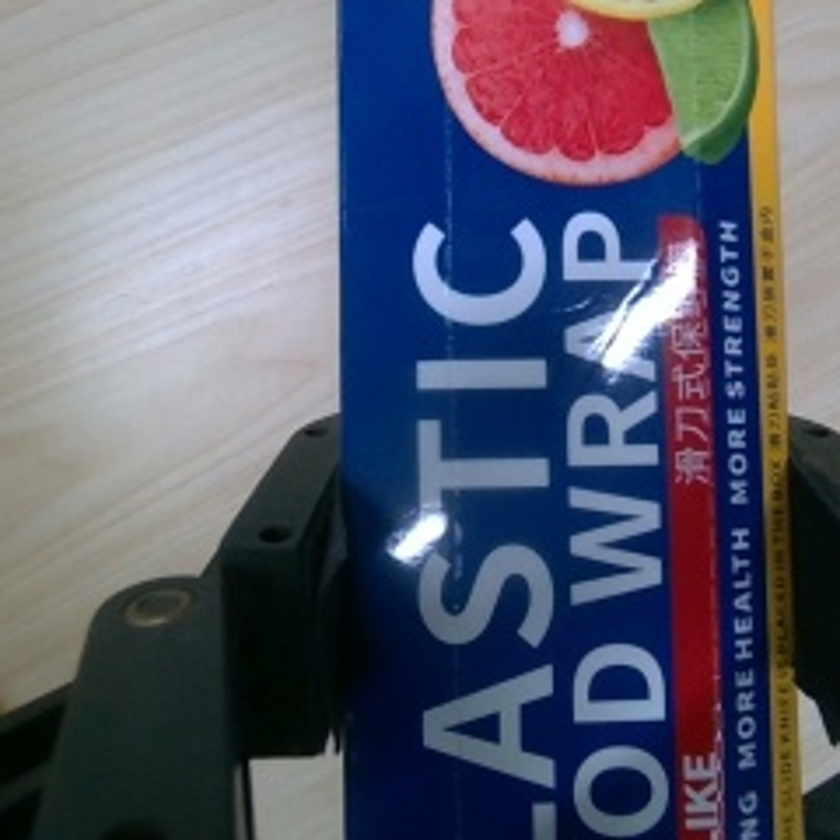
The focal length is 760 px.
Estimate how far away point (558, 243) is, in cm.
8.7
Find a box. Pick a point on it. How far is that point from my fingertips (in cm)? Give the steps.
Where the fingertips would meet: at (548, 470), depth: about 11.4 cm
Box: at (572, 708), depth: about 8.4 cm
Forward = object depth - fingertip depth = 8.4 - 11.4 = -3.0 cm
Right of the fingertips: about 0.0 cm
Down from the fingertips: about 2.4 cm
Total distance = sqrt(forward^2 + right^2 + down^2) = sqrt((-3.0)^2 + 0.0^2 + 2.4^2) = 3.8 cm
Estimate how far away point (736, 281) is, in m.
0.088
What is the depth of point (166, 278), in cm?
23.9
